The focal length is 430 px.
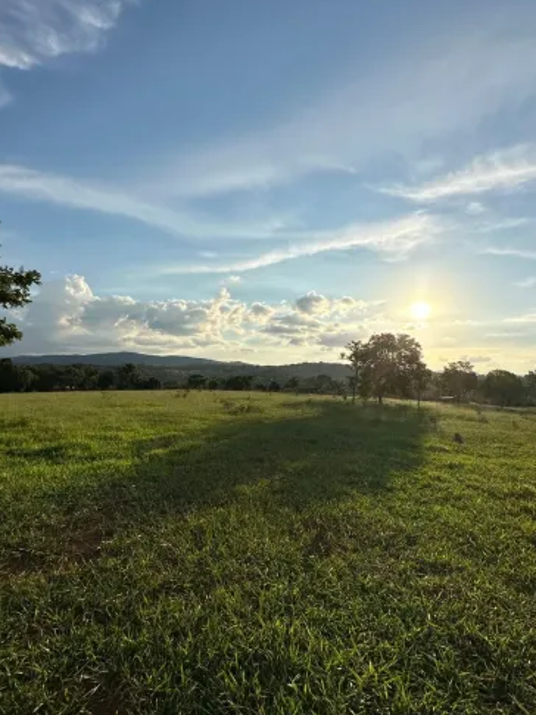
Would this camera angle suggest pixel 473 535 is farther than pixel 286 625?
Yes

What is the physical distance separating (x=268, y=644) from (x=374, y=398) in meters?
63.3

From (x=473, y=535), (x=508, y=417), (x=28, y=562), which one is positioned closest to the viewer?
(x=28, y=562)

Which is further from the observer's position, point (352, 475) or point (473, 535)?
point (352, 475)

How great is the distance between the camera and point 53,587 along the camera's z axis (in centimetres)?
587

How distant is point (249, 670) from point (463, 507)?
7.40 meters

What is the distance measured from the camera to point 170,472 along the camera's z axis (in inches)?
502

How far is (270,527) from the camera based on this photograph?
8.30 m

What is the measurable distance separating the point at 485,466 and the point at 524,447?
721 cm

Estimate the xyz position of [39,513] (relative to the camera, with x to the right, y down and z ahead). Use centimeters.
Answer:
(-464, 321, 887)

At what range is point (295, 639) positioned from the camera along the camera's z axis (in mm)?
4644

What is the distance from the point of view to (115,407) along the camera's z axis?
113 ft

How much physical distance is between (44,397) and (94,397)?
648cm

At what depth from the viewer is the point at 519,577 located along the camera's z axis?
6.26m

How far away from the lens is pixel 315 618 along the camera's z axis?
5.08m

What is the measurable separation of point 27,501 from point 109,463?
4.13 meters

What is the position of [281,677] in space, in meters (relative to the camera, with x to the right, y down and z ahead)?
(0.14, 3.07, 4.06)

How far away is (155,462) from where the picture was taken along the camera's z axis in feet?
46.3

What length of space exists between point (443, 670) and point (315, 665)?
49.5 inches

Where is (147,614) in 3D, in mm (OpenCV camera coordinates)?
(-1438, 3108, 5192)

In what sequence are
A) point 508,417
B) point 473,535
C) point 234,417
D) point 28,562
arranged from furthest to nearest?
point 508,417 > point 234,417 > point 473,535 > point 28,562

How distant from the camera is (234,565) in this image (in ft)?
21.5
